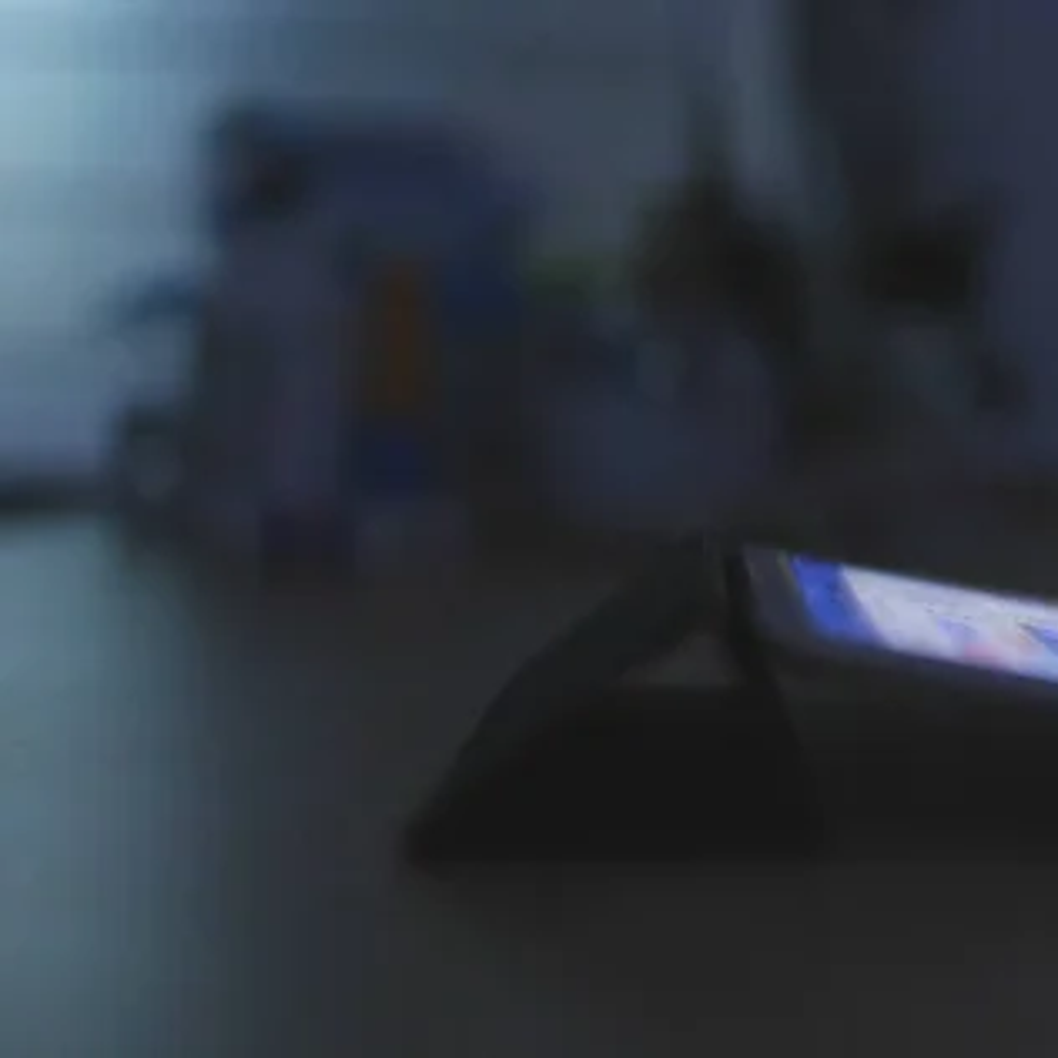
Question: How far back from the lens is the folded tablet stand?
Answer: 77.8 centimetres

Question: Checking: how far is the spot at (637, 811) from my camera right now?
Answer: 75.8 centimetres

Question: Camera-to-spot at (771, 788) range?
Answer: 76.9 centimetres

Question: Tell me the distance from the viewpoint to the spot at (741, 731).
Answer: 79.2 centimetres

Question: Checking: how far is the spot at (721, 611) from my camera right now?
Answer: 74.2 centimetres

